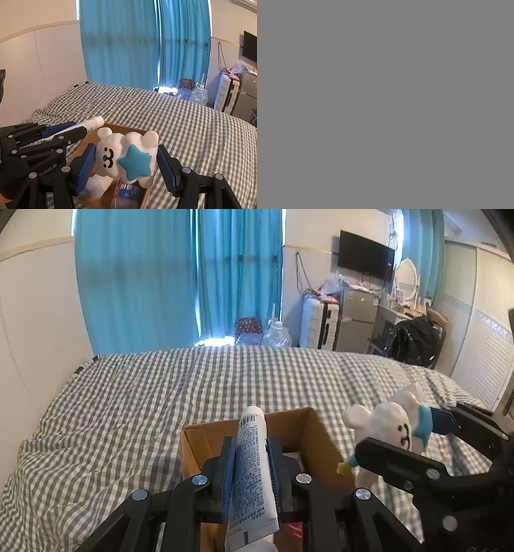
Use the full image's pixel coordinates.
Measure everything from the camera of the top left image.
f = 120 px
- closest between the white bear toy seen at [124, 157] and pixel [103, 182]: the white bear toy seen at [124, 157]
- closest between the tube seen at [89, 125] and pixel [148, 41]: the tube seen at [89, 125]
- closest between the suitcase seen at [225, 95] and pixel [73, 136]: pixel [73, 136]
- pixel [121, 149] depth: 9.5 centimeters
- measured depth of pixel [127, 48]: 124.5 centimeters
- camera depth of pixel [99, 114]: 52.0 centimeters
